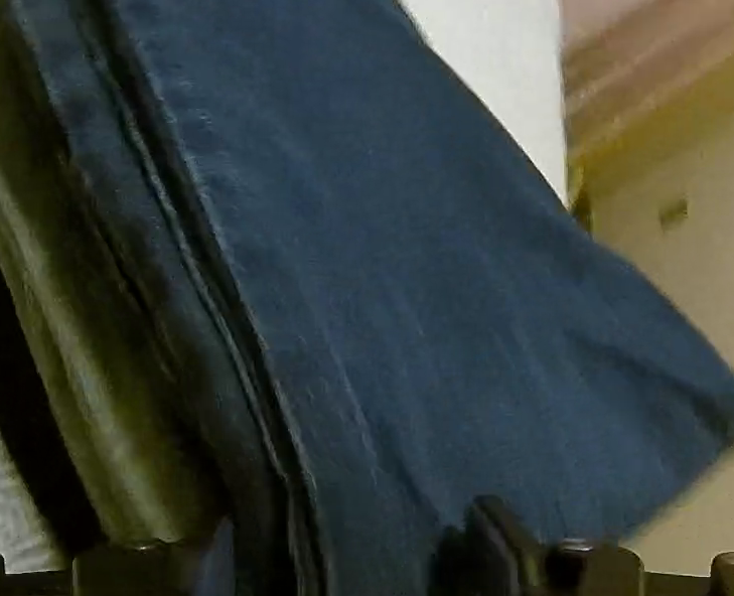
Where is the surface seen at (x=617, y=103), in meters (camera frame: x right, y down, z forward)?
(0.661, -0.519, 1.896)

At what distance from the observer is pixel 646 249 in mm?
1774

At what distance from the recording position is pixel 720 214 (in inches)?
63.63

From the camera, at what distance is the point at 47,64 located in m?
0.18

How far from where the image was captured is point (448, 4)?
654 millimetres

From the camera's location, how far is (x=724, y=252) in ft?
5.12

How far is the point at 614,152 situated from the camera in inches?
78.60

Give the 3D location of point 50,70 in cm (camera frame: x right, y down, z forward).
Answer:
(-8.2, -6.1, 18.2)

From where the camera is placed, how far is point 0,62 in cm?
20.7

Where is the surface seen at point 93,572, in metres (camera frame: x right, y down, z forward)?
(-0.033, 0.033, 0.085)

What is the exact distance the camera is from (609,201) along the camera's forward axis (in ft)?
6.73

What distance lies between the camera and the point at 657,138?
1934 millimetres
